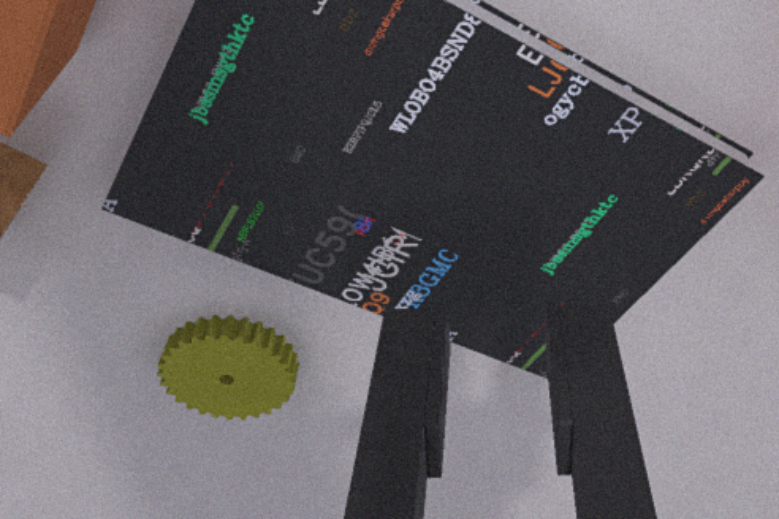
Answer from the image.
Query: How far ahead of the fingertips is the book at (410,141), measured along the gripper's pointing direction in metres? A rough figure will do.
Result: About 0.10 m.
Query: In the gripper's camera frame: up or down to point at the gear at (228,367)?
Result: Down.
Query: How far does the hand need to go straight ahead to be even with the gear at (228,367) in metres? A rough figure will do.
Result: About 0.12 m.
Query: What horizontal-and-vertical displacement aligns the gripper with the point at (86,350) in metres? A rough figure will do.
Result: Left 0.16 m, down 0.11 m.
